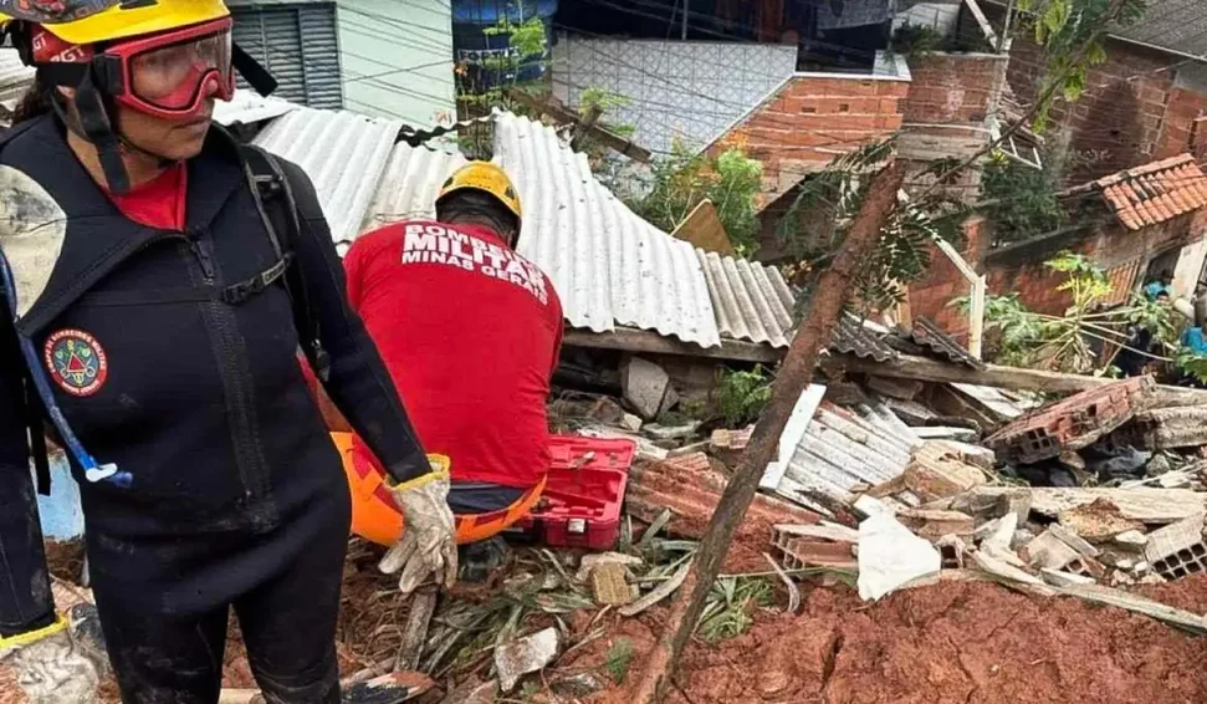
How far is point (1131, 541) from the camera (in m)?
3.81
